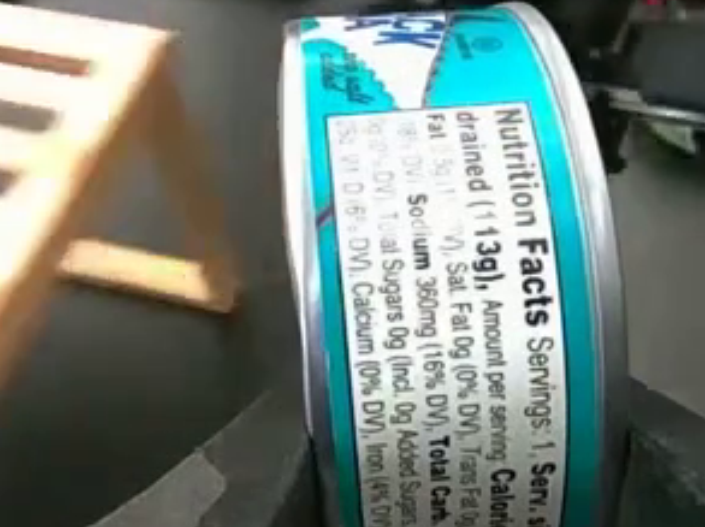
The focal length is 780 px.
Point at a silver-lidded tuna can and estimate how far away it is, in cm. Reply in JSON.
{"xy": [451, 212], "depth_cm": 8.1}
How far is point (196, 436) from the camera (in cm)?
36.1
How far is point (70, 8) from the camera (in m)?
0.533
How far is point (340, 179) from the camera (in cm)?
8.2
